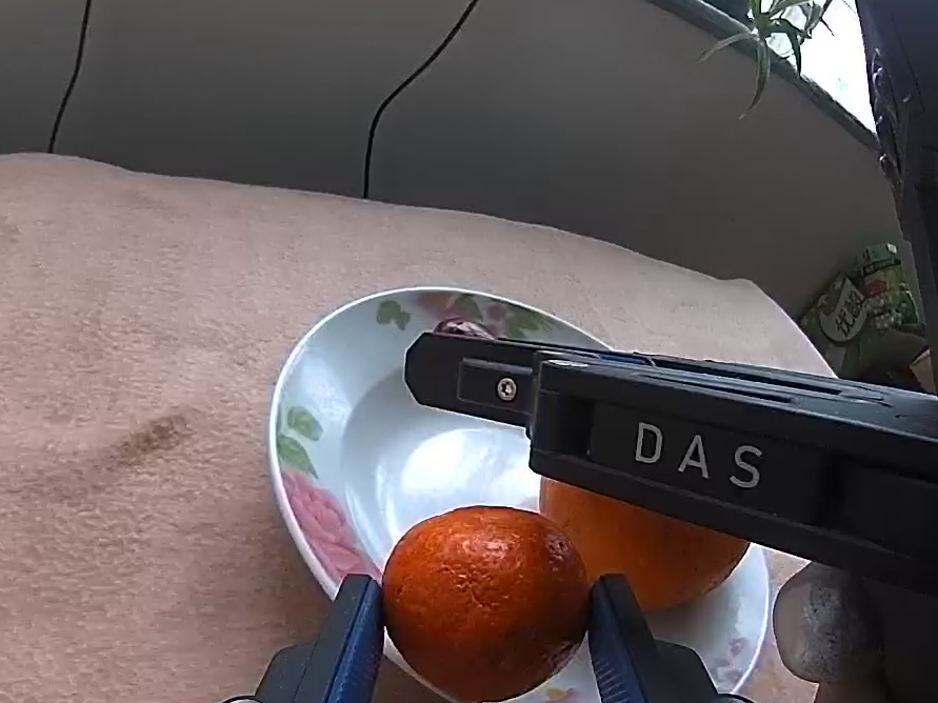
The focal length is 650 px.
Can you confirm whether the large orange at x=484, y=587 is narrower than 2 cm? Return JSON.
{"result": false}
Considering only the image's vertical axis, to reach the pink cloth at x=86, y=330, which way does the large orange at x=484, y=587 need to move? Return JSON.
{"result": "up"}
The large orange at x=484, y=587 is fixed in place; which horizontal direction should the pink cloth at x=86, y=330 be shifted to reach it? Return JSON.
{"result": "right"}
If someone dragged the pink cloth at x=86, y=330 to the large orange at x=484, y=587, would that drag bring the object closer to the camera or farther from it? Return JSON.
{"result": "closer"}
